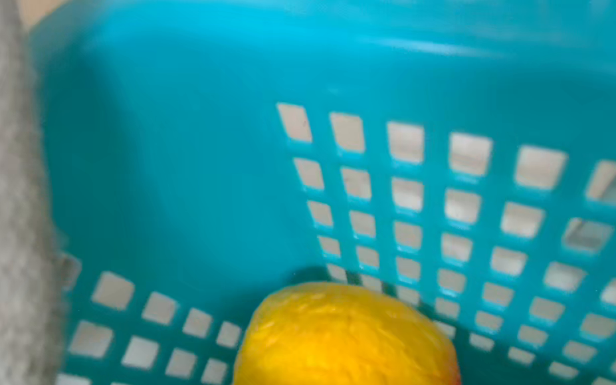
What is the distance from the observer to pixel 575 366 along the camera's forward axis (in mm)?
100

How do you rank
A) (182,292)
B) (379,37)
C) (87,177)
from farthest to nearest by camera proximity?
(182,292) → (87,177) → (379,37)

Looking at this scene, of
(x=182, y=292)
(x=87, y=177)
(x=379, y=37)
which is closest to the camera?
(x=379, y=37)

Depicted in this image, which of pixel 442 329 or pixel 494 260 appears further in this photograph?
pixel 442 329

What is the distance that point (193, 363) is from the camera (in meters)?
0.117

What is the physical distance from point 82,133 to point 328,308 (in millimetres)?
59

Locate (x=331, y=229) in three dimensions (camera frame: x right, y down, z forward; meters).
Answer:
(0.006, 0.008, 0.105)

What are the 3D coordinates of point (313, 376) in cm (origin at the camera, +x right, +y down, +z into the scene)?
(0.1, 3.5, 8.8)

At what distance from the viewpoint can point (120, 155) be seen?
0.090 metres

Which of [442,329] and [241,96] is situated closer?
[241,96]

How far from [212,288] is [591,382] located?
0.316 ft

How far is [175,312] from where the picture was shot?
111 millimetres

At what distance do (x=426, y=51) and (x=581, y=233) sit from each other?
0.133 ft

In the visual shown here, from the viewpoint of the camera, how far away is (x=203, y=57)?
0.079 m

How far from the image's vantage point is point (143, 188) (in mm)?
95

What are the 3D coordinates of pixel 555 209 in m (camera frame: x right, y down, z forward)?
(0.039, 0.003, 0.070)

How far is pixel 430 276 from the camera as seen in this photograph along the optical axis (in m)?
0.099

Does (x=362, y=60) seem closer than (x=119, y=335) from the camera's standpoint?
Yes

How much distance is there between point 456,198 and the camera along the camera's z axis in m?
0.078

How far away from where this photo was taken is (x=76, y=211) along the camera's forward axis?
0.285 ft

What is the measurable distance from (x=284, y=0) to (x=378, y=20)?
0.015 metres
